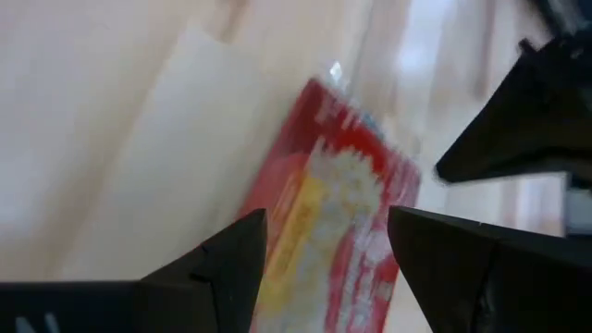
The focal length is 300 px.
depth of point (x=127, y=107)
12.0 cm

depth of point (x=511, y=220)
32.4 cm

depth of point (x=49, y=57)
10.6 cm

